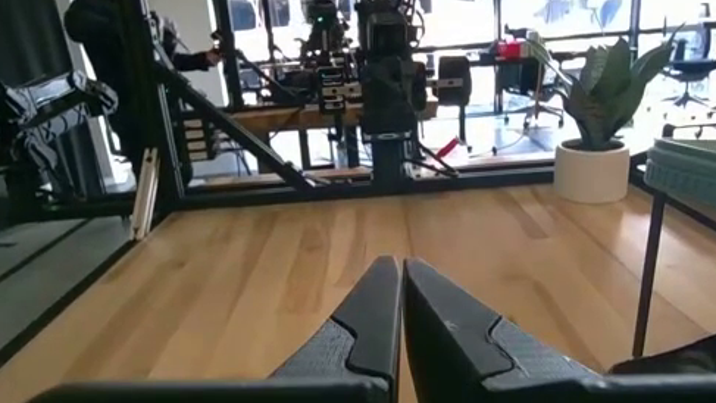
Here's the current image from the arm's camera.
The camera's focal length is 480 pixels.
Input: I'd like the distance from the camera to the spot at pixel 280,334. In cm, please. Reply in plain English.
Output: The range from the camera to the spot at pixel 280,334 is 42.8cm.
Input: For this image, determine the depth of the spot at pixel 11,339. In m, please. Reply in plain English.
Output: The z-distance from the camera to the spot at pixel 11,339 is 0.456m.
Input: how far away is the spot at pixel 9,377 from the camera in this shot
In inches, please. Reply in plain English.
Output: The spot at pixel 9,377 is at a depth of 15.9in.
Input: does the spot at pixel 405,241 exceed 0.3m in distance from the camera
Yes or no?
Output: yes
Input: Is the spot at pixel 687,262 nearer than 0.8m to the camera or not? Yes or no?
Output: yes
